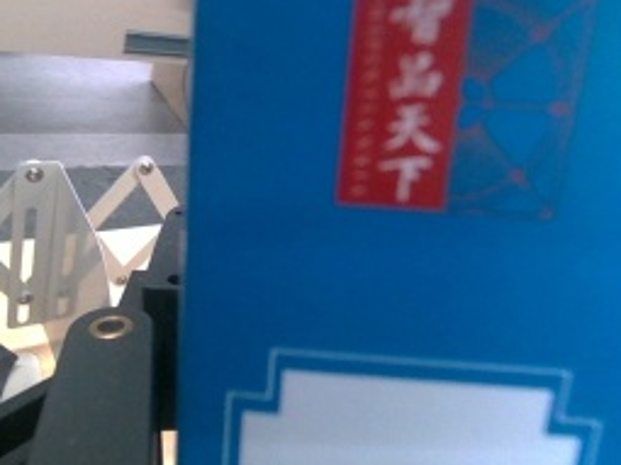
1. Work out how much farther the spot at (3, 3) lies from the camera than the blue cover at (463, 222) does. Give it in cm. No need to be exact. Reply in plain English.
Just about 115 centimetres.
2. How much more distant than the spot at (293, 176) is the spot at (140, 71) (cm)? No need to be exact. Reply in plain English.
It's 215 centimetres farther away.
3. How far does the spot at (64, 405) lie from the point of view of this shot (cm)? No need to be exact. Reply in plain English.
That's 6 centimetres.
4. How far off is the spot at (298, 101) from whoever took this picture (cm)? No need to be exact. Reply in plain English.
5 centimetres, roughly.
5. Please estimate how far the spot at (64, 405) lies from the blue cover at (463, 222). Give it in cm. No need to be exact. Reply in plain English.
~5 centimetres
6. Does the spot at (64, 132) sit beyond the 200 centimetres mark from the camera? Answer yes or no.
No
7. How far into the scene is the spot at (28, 152), counting from the camera (cm)? No need to be exact. Reply in plain English.
The camera is 152 centimetres from the spot at (28, 152).
8. Estimate, in the real 3D scene, the distance from the spot at (64, 132) to the spot at (3, 3). Give it in cm. No need to be exact. Reply in plain English.
roughly 52 centimetres
